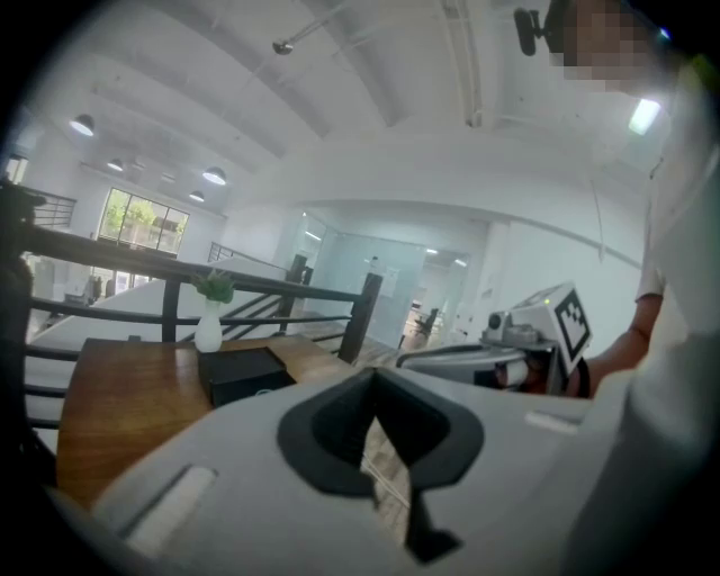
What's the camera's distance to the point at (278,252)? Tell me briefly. 3.43 meters from the camera.
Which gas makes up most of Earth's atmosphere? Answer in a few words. Nitrogen
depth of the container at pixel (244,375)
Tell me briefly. It's about 0.40 meters away.
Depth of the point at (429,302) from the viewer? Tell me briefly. Depth: 4.02 meters.
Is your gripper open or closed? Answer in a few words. Partly open, tips together
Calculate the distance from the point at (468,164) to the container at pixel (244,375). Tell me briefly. They're about 2.52 meters apart.
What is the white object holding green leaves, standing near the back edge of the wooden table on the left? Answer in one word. Vase
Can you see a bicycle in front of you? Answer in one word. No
